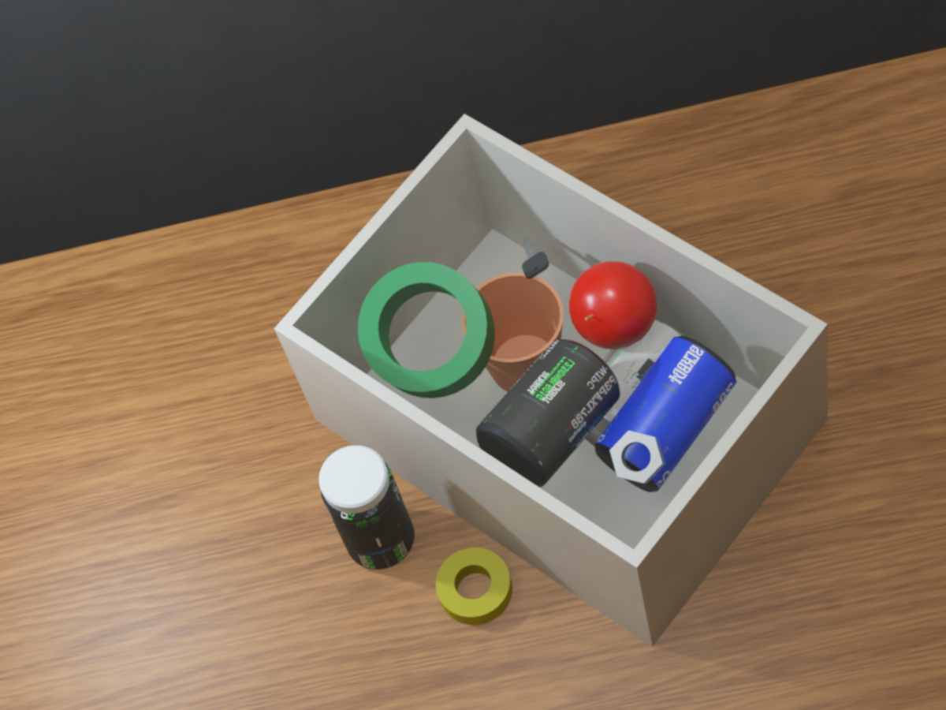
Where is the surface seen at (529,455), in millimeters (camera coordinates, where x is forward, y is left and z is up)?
(1776, -46, -82)

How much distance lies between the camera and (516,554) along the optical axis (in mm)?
1895

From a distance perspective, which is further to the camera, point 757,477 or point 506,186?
point 506,186

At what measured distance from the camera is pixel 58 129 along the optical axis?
2.279 metres

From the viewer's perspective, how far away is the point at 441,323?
2016mm

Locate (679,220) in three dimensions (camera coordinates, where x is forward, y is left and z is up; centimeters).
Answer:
(203.5, -19.2, 12.5)

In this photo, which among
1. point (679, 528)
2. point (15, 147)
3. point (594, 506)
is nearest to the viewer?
point (679, 528)

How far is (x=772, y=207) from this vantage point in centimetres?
202.8

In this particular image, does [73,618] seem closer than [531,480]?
No

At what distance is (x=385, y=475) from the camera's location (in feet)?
5.920

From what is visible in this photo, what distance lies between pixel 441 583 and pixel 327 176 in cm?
69.9

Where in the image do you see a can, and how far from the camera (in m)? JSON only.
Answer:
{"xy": [669, 407], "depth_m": 1.810}

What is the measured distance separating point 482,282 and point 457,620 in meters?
0.336

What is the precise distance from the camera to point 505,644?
185.8 centimetres

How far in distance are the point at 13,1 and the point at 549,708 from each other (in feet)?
2.805

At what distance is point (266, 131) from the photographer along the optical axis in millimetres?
2344

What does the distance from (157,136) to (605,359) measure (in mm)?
655

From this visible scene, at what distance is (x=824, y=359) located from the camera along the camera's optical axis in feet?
5.947
